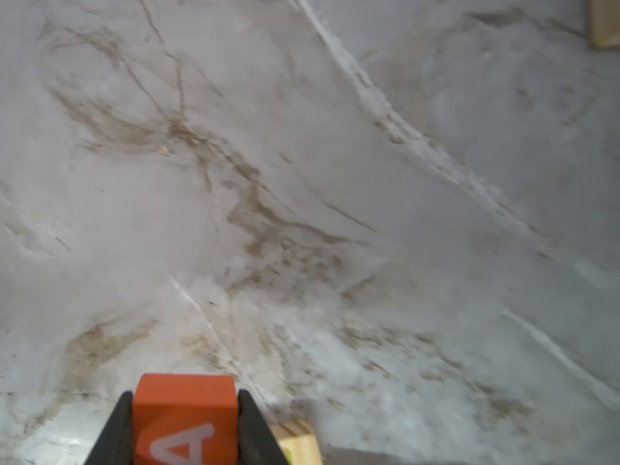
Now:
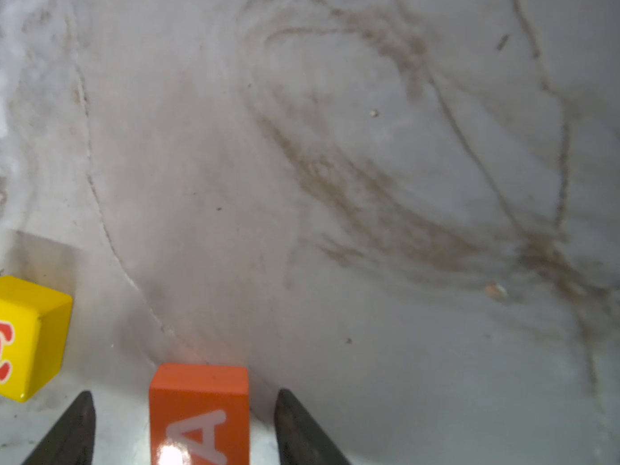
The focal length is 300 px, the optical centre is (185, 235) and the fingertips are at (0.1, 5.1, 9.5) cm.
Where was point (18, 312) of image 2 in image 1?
out of view
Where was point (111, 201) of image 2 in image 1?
out of view
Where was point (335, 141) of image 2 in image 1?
[84, 93]
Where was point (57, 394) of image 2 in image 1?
out of view
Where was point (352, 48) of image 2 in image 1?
[87, 49]
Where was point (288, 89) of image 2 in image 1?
[61, 73]
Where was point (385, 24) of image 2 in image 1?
[99, 37]
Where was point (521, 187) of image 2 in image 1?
[165, 99]
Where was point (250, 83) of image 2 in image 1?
[44, 73]
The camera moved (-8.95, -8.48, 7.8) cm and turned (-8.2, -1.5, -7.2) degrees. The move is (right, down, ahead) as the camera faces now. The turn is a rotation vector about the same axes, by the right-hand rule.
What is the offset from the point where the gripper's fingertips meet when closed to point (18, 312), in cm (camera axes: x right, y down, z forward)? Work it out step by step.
In image 1: out of view, so can't triangulate
Depth by eye ~ 9.1 cm
Right of the camera = (x - centre x) * depth / focal length = (18 - 185) * 9.1 / 300 = -5.1 cm
Down from the camera = (y - centre y) * depth / focal length = (312 - 235) * 9.1 / 300 = 2.3 cm
Offset = (right, down, depth) - fingertips = (-5.1, 2.3, 9.1) - (0.1, 5.1, 9.5) = (-5.2, -2.8, -0.4) cm
Would the fingertips close on that exact spot? no
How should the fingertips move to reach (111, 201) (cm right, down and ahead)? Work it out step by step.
In image 1: out of view, so can't triangulate
Depth by eye ~ 10.4 cm
Right of the camera = (x - centre x) * depth / focal length = (111 - 185) * 10.4 / 300 = -2.6 cm
Down from the camera = (y - centre y) * depth / focal length = (201 - 235) * 10.4 / 300 = -1.2 cm
Offset = (right, down, depth) - fingertips = (-2.6, -1.2, 10.4) - (0.1, 5.1, 9.5) = (-2.7, -6.3, 0.9) cm
Would the fingertips close on that exact spot? no
